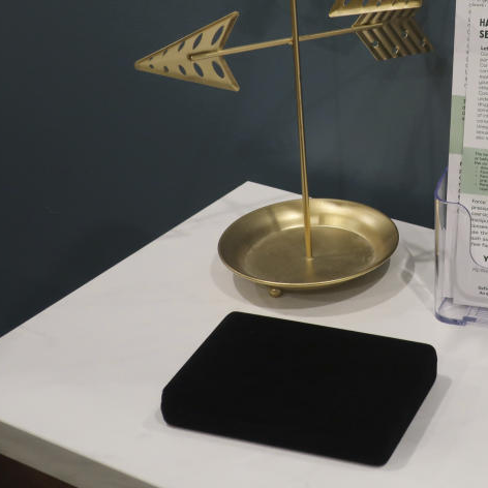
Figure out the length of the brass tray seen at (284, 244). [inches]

5.3 inches

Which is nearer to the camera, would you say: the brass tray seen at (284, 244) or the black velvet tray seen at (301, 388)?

the black velvet tray

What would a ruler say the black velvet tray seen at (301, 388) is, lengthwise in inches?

6.4 inches

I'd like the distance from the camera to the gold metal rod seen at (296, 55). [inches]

39.5 inches

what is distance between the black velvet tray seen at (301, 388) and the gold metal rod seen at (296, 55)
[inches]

9.7 inches

